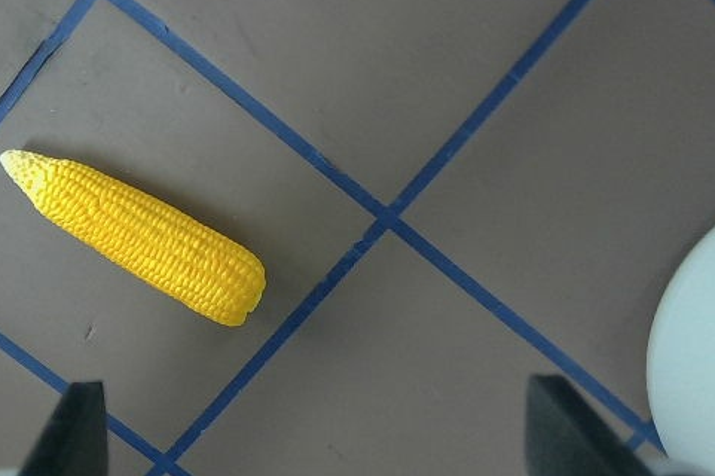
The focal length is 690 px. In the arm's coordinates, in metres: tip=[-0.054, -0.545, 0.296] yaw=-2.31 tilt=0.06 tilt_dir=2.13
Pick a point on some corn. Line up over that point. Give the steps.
Corn: at (152, 240)
Spot straight below the gripper: (283, 158)
Error right in the image ≈ -0.080 m
Error up in the image ≈ -0.041 m
Image right, in the arm's axes = (cos(yaw), sin(yaw)) = (cos(-2.31), sin(-2.31)) = (-0.674, -0.739)
Image up, in the arm's axes = (-sin(yaw), cos(yaw)) = (0.739, -0.674)
Move = error right × image right + error up × image up = -0.080 × (-0.674, -0.739) + (-0.041) × (0.739, -0.674) = (0.024, 0.087) m
Target = tip + move = (-0.054, -0.545) + (0.024, 0.087) = (-0.030, -0.458) m
Distance to move = √(0.024² + 0.087²) = 0.090 m
Lined up to begin with (within 0.02 m)? 0.090 ≥ 0.02, so no
